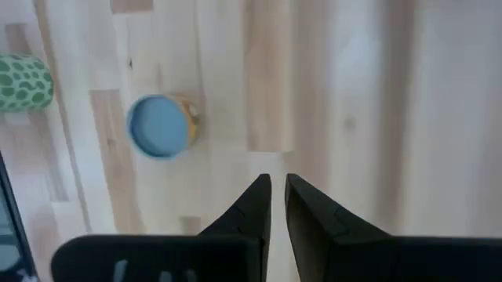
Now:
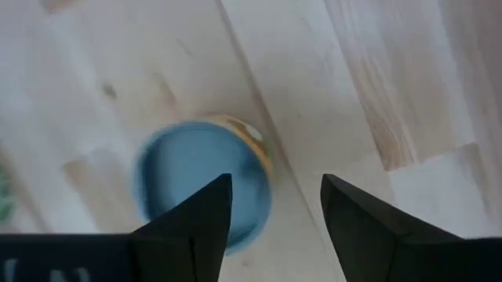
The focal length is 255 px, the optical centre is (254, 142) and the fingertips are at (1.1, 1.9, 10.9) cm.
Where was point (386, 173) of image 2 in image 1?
[248, 152]
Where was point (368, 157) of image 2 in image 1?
[241, 142]
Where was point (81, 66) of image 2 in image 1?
[120, 45]
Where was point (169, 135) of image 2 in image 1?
[152, 99]
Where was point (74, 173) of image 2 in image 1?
[95, 98]
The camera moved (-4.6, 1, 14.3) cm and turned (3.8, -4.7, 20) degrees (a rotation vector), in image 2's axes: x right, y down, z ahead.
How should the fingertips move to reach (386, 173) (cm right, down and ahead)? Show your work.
Match in image 1: (248, 152)
Lens distortion: small
With the camera's turn undone = (248, 152) rotated by (-3.8, 4.7, -20) degrees = (275, 167)
Shift in x = 275 - 386 = -111 px
Pixels from centre = 275 - 254 = 21 px
Depth = (focal length × move right - pixels from centre × move ahead) / shift = (255 × (-4.6) - 21 × 14.3) / (-111) = (-1173 - 300.3) / (-111) = -1473.3 / (-111) = 13.3 cm
Right of the camera = (x - centre x) × depth / focal length = (386 - 254) × 13.3 / 255 = 6.9 cm
Down from the camera = (y - centre y) × depth / focal length = (173 - 142) × 13.3 / 255 = 1.6 cm
From the fingertips = (right, down, depth) - fingertips = (6.9, 1.6, 13.3) - (1.1, 1.9, 10.9) = (5.8, -0.3, 2.4) cm
Between the fingers? no
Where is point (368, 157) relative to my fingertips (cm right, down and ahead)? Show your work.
Match in image 1: (241, 142)
Lens distortion: small
With the camera's turn undone = (241, 142) rotated by (-3.8, 4.7, -20) degrees = (265, 159)
Shift in x = 265 - 368 = -103 px
Pixels from centre = 265 - 254 = 11 px
Depth = (focal length × move right - pixels from centre × move ahead) / shift = (255 × (-4.6) - 11 × 14.3) / (-103) = (-1173 - 157.3) / (-103) = -1330.3 / (-103) = 12.9 cm
Right of the camera = (x - centre x) × depth / focal length = (368 - 254) × 12.9 / 255 = 5.8 cm
Down from the camera = (y - centre y) × depth / focal length = (157 - 142) × 12.9 / 255 = 0.8 cm
From the fingertips = (right, down, depth) - fingertips = (5.8, 0.8, 12.9) - (1.1, 1.9, 10.9) = (4.7, -1.1, 2.0) cm
Between the fingers? no
